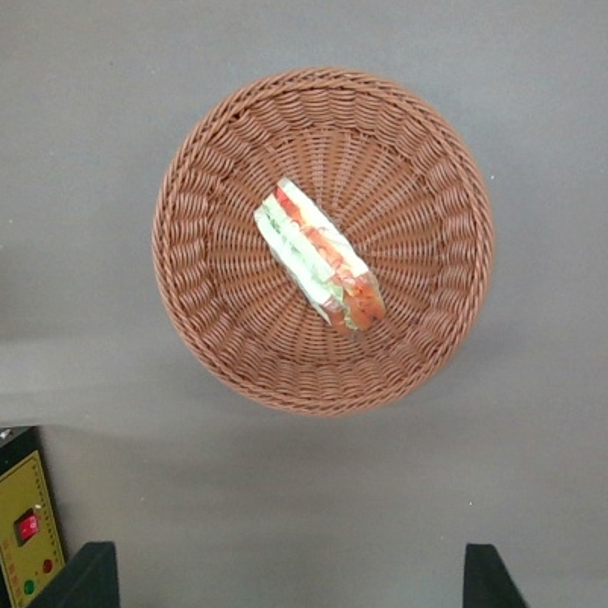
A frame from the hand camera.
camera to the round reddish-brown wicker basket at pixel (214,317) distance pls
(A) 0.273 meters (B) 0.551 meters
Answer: (B)
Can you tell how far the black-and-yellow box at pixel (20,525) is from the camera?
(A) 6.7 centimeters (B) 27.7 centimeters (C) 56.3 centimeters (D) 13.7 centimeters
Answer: (C)
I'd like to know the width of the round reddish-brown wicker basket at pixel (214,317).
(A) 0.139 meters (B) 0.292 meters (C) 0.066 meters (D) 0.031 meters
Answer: (B)
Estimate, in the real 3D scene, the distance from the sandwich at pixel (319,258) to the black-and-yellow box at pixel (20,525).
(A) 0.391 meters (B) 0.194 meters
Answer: (A)
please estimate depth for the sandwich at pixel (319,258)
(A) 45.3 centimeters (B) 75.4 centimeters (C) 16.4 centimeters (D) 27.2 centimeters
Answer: (A)
